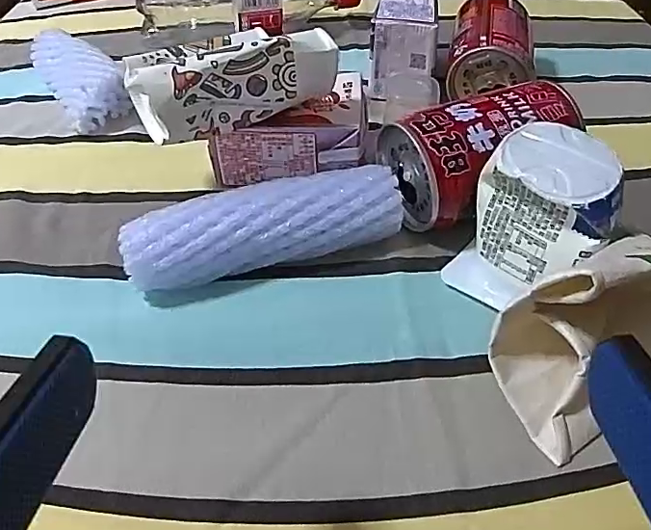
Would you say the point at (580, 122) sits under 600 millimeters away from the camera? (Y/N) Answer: Y.
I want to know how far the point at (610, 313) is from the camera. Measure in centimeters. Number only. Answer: 17.6
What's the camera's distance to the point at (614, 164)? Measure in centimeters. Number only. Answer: 19.3
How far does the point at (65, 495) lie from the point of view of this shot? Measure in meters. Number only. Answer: 0.170
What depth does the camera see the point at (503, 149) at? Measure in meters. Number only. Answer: 0.202
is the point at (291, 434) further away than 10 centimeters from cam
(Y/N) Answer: Y.
